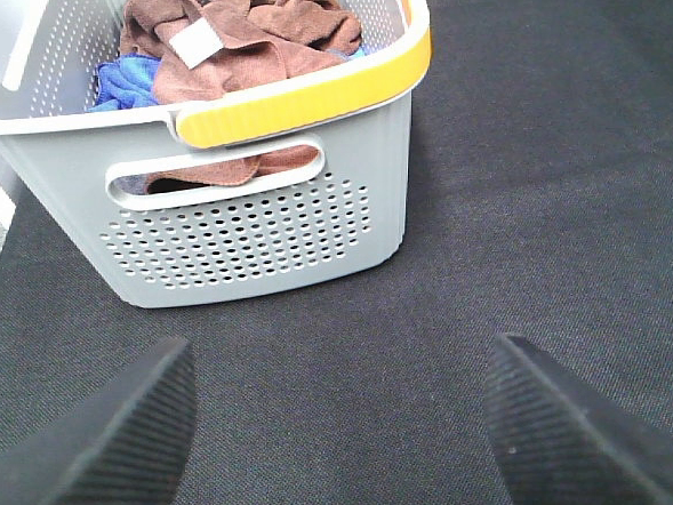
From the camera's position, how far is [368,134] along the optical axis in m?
0.325

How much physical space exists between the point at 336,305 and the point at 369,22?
262mm

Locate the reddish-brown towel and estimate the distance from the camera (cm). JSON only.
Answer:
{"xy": [274, 46], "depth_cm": 44.4}

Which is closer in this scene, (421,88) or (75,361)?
(75,361)

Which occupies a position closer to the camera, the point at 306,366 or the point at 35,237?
the point at 306,366

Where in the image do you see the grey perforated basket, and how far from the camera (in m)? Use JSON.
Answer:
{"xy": [248, 237], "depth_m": 0.371}

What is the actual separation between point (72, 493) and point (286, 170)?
10.69 inches

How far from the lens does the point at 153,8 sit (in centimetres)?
49.7

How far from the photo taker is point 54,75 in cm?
42.4

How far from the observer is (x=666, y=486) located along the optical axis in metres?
0.068

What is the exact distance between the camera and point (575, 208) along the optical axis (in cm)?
45.8

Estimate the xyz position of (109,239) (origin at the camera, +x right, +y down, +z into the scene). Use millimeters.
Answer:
(-144, -9, 361)

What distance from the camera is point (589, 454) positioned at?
79 mm

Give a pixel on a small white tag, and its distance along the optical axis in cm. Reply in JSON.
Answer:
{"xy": [199, 41], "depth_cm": 44.0}

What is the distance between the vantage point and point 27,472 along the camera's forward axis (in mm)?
72

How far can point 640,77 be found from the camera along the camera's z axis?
0.550 metres

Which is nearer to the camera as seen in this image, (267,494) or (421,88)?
(267,494)

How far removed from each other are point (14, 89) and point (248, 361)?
238 mm

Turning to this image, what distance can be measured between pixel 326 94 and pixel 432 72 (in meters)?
0.342

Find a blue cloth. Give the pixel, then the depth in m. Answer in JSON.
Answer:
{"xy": [117, 81], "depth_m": 0.483}

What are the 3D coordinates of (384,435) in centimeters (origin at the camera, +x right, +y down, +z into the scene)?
(3.0, 11.5, 36.2)
